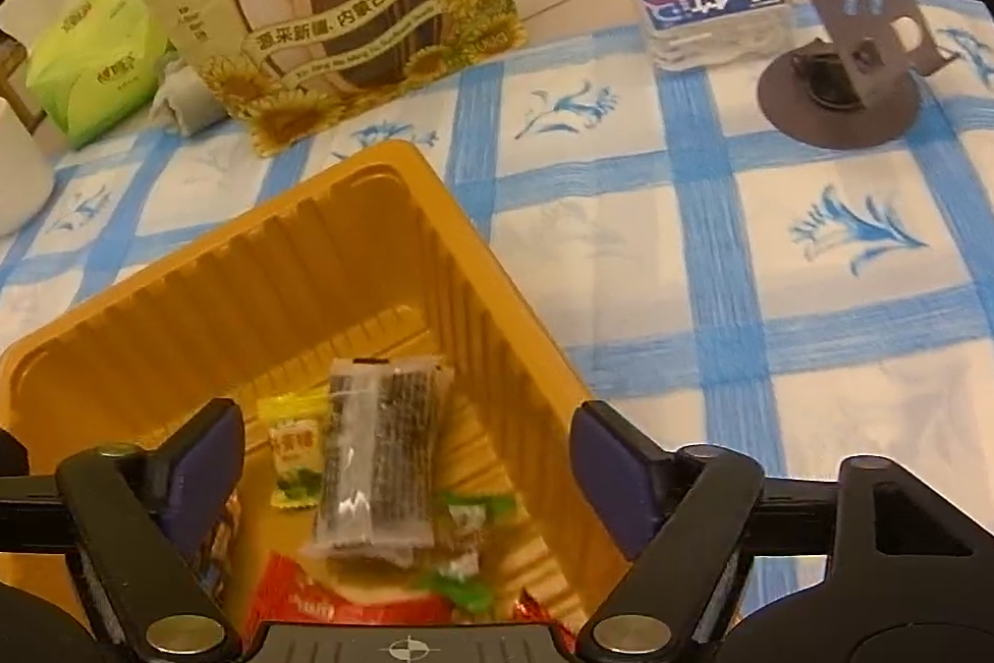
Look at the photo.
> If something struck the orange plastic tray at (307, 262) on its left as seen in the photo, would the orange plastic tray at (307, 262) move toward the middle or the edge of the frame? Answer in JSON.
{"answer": "the middle"}
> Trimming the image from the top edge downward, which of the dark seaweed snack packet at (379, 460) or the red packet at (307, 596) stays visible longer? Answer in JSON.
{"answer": "the red packet"}
